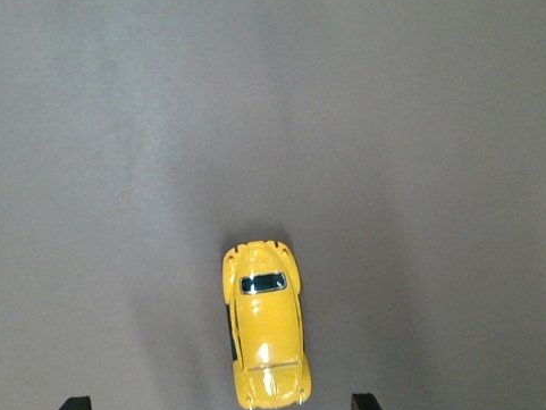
Q1. is the car at (261, 276) thinner than 30 millimeters across
Yes or no?
A1. no

Q2. What's your best estimate of how long the car at (261, 276) is? In mm, please.
A2. 106 millimeters

